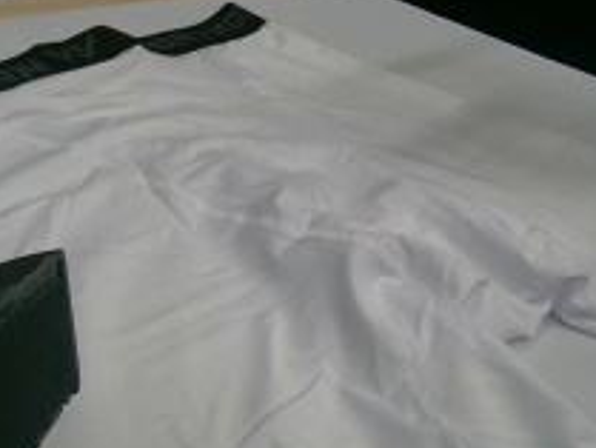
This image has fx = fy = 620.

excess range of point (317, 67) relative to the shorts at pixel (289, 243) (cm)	20.0
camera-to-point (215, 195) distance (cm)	28.6
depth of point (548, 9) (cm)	69.0
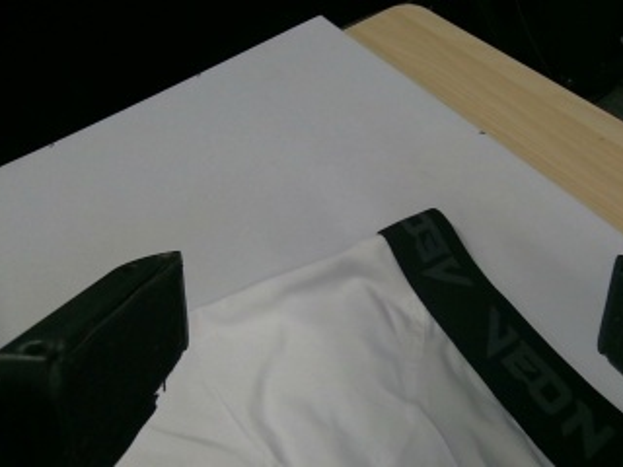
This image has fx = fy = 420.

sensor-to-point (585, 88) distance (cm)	117.9
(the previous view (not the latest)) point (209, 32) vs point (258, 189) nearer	point (258, 189)
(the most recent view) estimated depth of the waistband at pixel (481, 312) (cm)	19.8
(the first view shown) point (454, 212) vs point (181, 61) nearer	point (454, 212)
